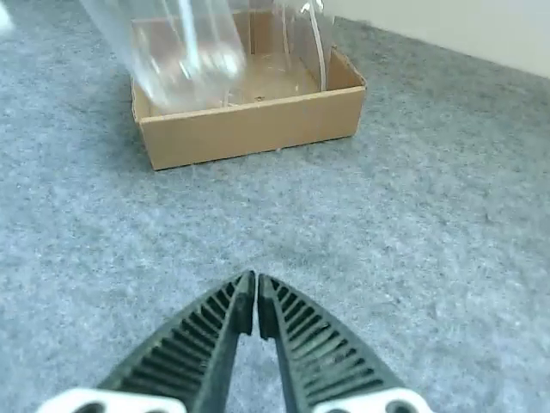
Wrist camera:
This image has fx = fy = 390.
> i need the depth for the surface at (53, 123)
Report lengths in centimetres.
29.6 centimetres.
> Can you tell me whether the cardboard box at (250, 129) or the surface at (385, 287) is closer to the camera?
The surface at (385, 287).
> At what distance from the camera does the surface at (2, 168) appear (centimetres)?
26.1 centimetres.
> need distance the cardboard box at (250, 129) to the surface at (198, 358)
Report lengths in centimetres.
18.8 centimetres.
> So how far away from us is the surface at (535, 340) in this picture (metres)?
0.188 metres.
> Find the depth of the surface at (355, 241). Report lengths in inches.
8.9 inches.
